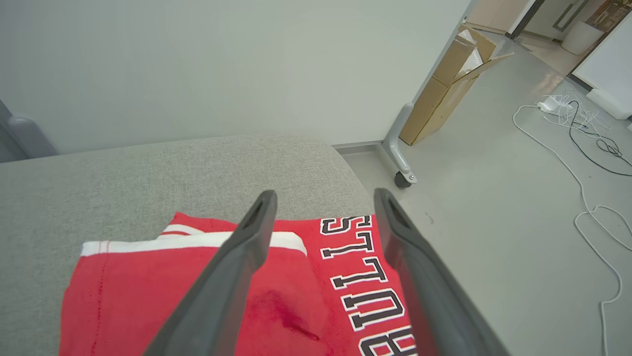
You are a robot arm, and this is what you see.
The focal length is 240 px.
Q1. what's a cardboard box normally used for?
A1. packing and shipping things

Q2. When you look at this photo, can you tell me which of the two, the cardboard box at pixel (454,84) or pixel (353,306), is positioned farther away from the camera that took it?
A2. That's the cardboard box at pixel (454,84).

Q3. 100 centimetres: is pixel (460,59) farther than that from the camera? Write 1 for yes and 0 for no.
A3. 0

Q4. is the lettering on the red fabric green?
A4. No, the lettering is black with a white outline.

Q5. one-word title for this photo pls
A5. Laundry

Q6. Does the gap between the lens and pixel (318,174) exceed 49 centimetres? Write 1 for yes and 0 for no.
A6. 0

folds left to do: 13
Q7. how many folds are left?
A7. 13 folds

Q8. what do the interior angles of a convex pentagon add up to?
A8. They add up to 540 degrees.

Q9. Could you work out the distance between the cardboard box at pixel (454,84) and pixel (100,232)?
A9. That's roughly 98.6 centimetres.

